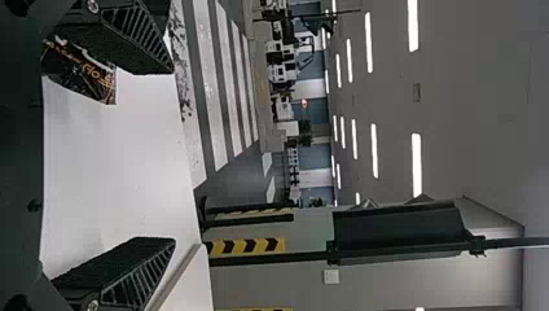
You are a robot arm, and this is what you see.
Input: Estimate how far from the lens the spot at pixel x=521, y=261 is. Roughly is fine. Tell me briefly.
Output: Roughly 2.2 metres.
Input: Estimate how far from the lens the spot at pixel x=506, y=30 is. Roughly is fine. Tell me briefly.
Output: Roughly 2.2 metres.
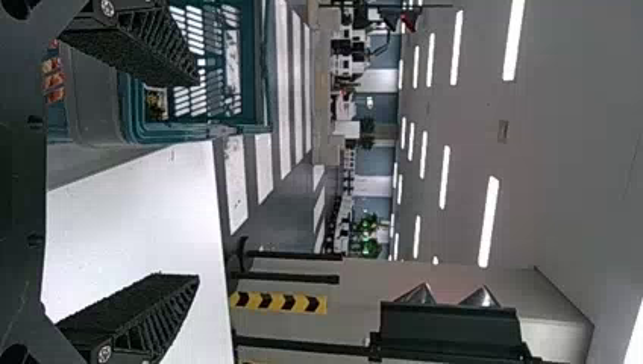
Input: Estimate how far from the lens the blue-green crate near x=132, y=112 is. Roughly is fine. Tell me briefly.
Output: Roughly 0.2 metres.
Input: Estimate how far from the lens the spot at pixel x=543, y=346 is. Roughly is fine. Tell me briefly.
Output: Roughly 2.4 metres.
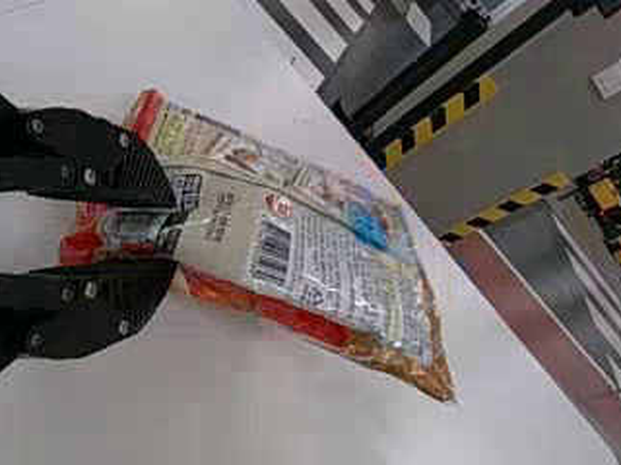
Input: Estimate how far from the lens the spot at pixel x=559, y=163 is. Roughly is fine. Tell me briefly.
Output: Roughly 2.1 metres.
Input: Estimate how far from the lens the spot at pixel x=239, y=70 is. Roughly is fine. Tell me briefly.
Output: Roughly 0.4 metres.
